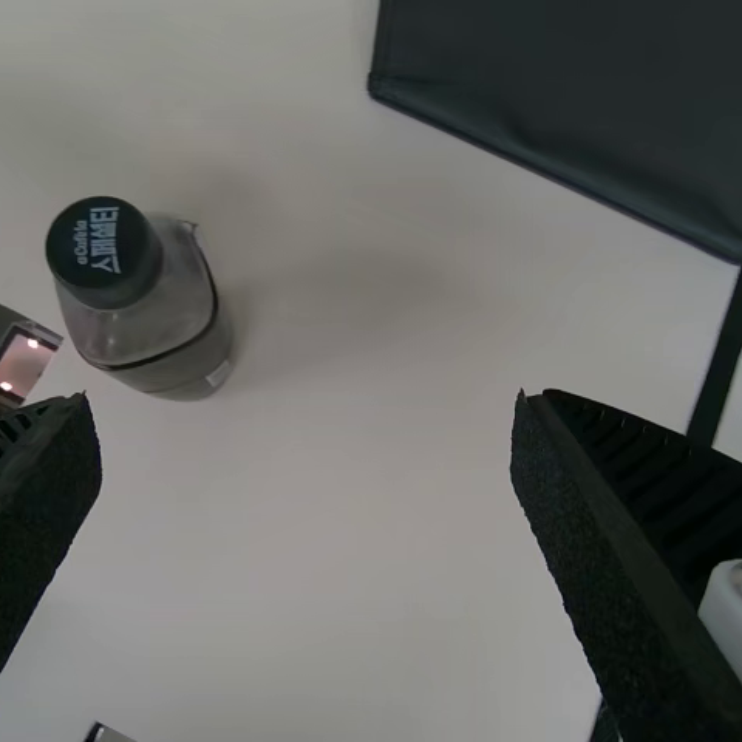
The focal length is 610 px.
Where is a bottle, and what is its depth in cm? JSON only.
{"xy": [139, 302], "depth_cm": 23.2}
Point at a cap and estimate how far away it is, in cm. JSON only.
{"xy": [102, 243], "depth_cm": 21.7}
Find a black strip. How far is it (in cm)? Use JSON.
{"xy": [710, 405], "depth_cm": 38.8}
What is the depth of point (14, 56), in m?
0.415
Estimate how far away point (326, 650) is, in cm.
34.0
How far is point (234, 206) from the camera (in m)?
0.398
